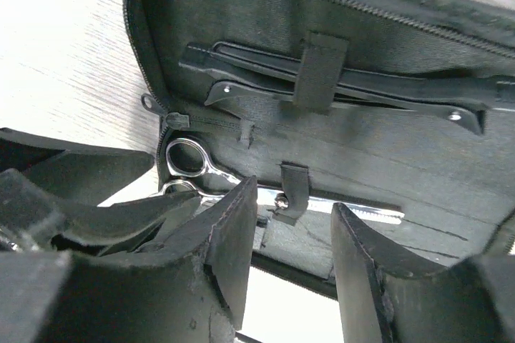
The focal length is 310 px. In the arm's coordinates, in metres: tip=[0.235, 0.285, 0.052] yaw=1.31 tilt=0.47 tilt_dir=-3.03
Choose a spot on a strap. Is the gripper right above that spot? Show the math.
Strap: at (323, 57)
Where the gripper would land: (302, 177)
Offset right in the picture ≈ 0.011 m
Offset up in the picture ≈ 0.067 m
Picture right, in the arm's axes = (cos(yaw), sin(yaw)) = (cos(1.31), sin(1.31)) = (0.258, 0.966)
Picture up, in the arm's axes = (-sin(yaw), cos(yaw)) = (-0.966, 0.258)
Move = offset right * picture right + offset up * picture up = 0.011 * (0.258, 0.966) + 0.067 * (-0.966, 0.258) = (-0.062, 0.028) m
Target = tip + move = (0.235, 0.285) + (-0.062, 0.028) = (0.173, 0.313) m
Length of the move = sqrt((-0.062)^2 + 0.028^2) = 0.068 m
Lined up (within 0.02 m)? 0.068 >= 0.02, so no
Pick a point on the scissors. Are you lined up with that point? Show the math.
Scissors: at (271, 196)
Where the gripper would land: (302, 177)
Offset right in the picture ≈ -0.019 m
Offset up in the picture ≈ -0.013 m
Picture right, in the arm's axes = (cos(yaw), sin(yaw)) = (cos(1.31), sin(1.31)) = (0.258, 0.966)
Picture up, in the arm's axes = (-sin(yaw), cos(yaw)) = (-0.966, 0.258)
Move = offset right * picture right + offset up * picture up = -0.019 * (0.258, 0.966) + (-0.013) * (-0.966, 0.258) = (0.008, -0.022) m
Target = tip + move = (0.235, 0.285) + (0.008, -0.022) = (0.243, 0.263) m
Length of the move = sqrt(0.008^2 + (-0.022)^2) = 0.023 m
Lined up (within 0.02 m)? 0.023 >= 0.02, so no
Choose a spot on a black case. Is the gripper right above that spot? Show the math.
Black case: at (471, 184)
Where the gripper would land: (302, 177)
Offset right in the picture ≈ 0.092 m
Offset up in the picture ≈ 0.003 m
Picture right, in the arm's axes = (cos(yaw), sin(yaw)) = (cos(1.31), sin(1.31)) = (0.258, 0.966)
Picture up, in the arm's axes = (-sin(yaw), cos(yaw)) = (-0.966, 0.258)
Move = offset right * picture right + offset up * picture up = 0.092 * (0.258, 0.966) + 0.003 * (-0.966, 0.258) = (0.021, 0.090) m
Target = tip + move = (0.235, 0.285) + (0.021, 0.090) = (0.256, 0.375) m
Length of the move = sqrt(0.021^2 + 0.090^2) = 0.092 m
Lined up (within 0.02 m)? 0.092 >= 0.02, so no
